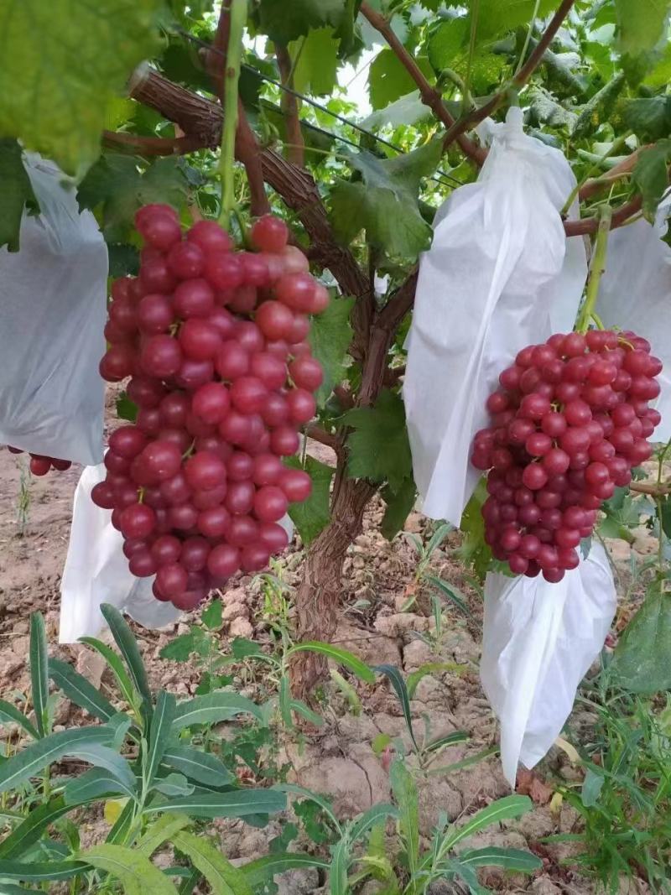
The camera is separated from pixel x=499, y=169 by 88.9 cm.
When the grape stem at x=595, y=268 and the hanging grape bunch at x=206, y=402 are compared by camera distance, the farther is the grape stem.
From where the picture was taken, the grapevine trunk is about 127.2 cm away.
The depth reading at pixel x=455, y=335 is 87.7 cm.
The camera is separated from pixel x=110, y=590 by 114.9 cm.
